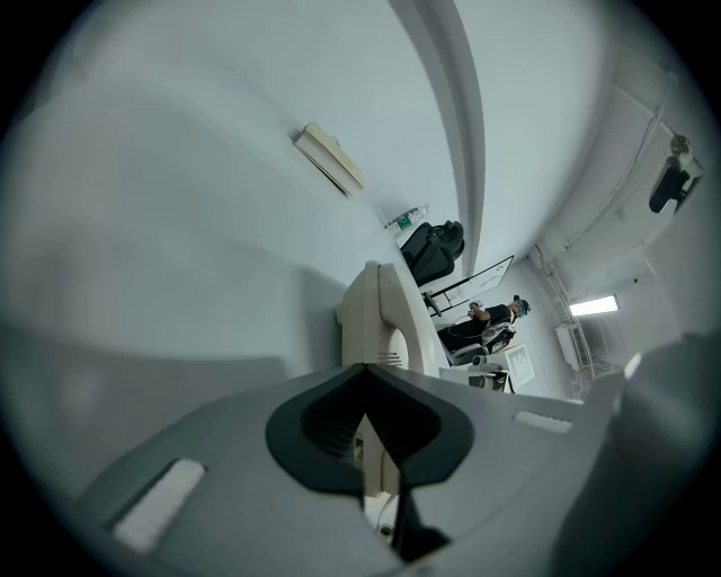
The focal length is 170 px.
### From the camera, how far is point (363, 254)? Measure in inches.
14.7 in.

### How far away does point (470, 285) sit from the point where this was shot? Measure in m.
1.857 m.

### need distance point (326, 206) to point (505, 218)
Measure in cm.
185.2 cm.

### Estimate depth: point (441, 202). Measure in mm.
1143 mm.

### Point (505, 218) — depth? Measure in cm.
132.1 cm.

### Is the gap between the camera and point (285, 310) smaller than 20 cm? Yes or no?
Yes.

